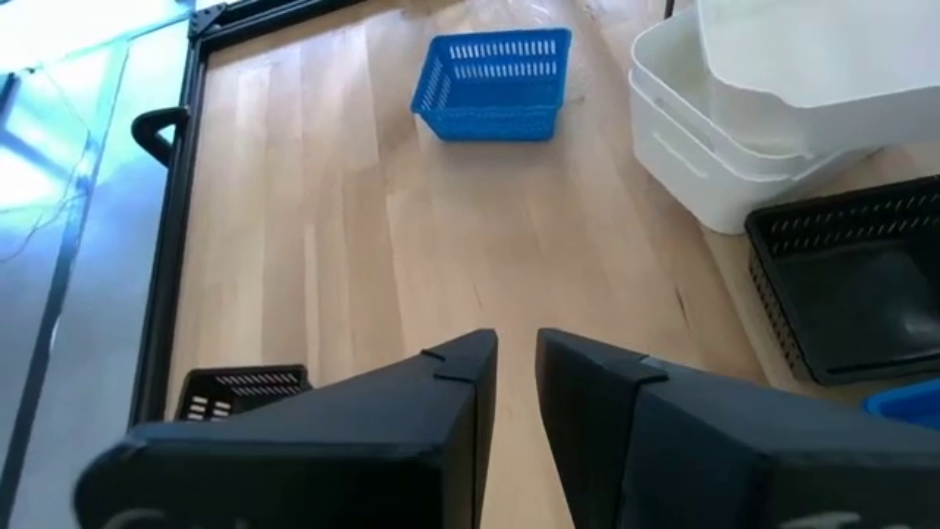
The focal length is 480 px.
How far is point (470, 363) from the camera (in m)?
0.077
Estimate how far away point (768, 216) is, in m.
0.339
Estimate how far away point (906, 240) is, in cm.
35.9
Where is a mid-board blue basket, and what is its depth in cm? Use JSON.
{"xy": [494, 85], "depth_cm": 55.6}
